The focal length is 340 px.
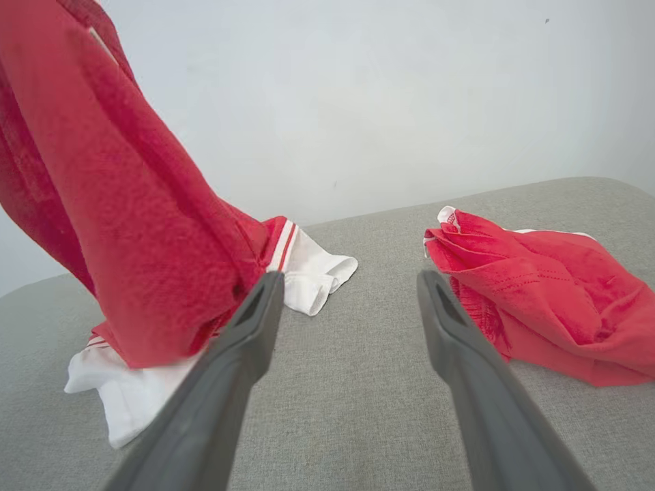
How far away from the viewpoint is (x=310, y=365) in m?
0.276

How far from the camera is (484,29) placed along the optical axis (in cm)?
48.3

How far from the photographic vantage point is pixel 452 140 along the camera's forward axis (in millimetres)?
576

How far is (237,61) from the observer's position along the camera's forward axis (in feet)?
1.774

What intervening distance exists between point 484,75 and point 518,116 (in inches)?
3.77

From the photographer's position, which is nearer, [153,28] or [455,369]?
[455,369]

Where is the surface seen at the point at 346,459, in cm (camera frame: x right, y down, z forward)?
(1.3, 13.9, 21.6)

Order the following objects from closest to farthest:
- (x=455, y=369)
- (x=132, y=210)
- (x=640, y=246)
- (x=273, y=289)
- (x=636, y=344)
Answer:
(x=455, y=369) < (x=273, y=289) < (x=636, y=344) < (x=132, y=210) < (x=640, y=246)

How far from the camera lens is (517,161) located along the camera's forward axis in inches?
23.02

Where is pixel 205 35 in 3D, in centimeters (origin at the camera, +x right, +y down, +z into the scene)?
(-18.7, -32.3, 52.4)

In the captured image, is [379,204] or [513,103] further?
[379,204]

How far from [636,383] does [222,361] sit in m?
0.266

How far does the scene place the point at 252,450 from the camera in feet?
0.778

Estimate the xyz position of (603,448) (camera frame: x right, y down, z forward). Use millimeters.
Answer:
(164, 122, 179)

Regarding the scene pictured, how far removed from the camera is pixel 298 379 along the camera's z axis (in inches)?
10.59

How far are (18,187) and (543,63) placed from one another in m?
0.658

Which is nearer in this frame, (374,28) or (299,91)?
(374,28)

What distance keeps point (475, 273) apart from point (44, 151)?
27.5cm

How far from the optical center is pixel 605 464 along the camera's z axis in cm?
17.3

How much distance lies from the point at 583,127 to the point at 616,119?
0.057 metres

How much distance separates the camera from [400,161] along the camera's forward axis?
0.605 m

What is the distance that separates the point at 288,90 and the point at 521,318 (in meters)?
0.504

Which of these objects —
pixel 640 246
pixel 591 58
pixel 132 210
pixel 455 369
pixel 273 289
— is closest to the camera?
pixel 455 369
